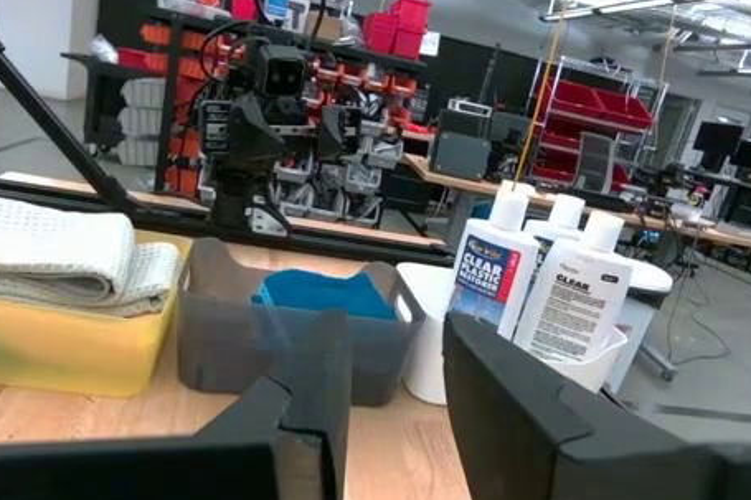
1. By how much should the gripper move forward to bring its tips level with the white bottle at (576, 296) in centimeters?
31.0 centimeters
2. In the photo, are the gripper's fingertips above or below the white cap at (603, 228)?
below
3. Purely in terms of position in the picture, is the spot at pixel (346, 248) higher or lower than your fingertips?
higher
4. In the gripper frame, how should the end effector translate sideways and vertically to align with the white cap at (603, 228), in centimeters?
right by 20.1 centimeters, then down by 9.2 centimeters
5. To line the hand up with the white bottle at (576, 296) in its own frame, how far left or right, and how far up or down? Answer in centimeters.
right by 18.0 centimeters, then down by 14.6 centimeters
